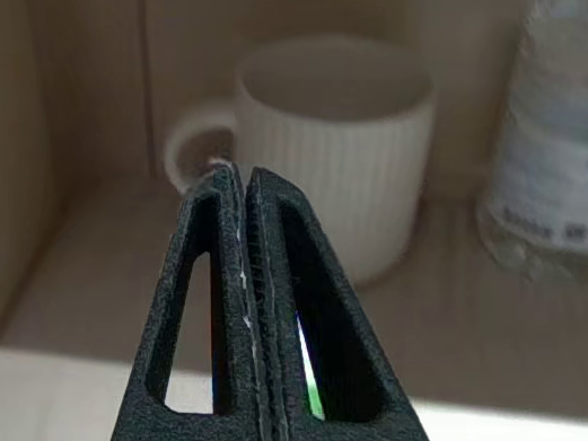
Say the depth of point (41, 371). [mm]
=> about 311 millimeters
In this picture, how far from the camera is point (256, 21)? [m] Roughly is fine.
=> about 0.38 meters
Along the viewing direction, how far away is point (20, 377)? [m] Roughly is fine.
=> about 0.31 meters
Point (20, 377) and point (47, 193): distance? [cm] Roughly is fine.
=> about 11 centimeters
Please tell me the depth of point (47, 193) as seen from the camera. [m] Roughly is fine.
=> about 0.37 meters
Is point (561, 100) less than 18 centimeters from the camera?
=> no
